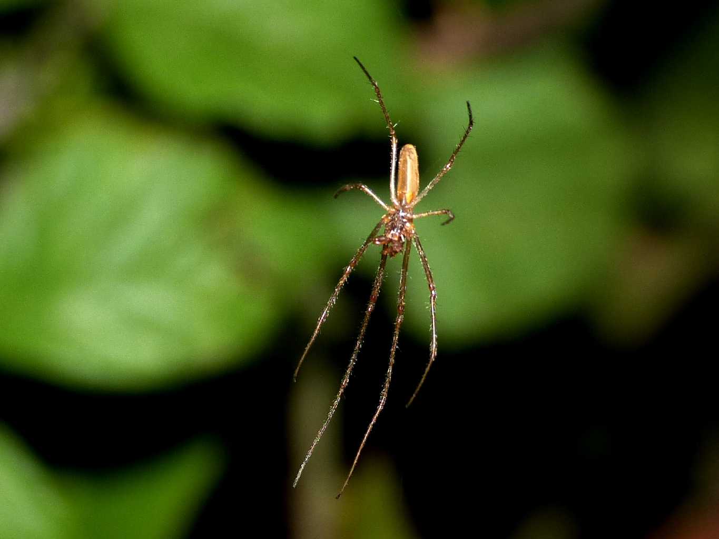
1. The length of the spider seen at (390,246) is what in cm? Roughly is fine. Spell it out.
three centimetres
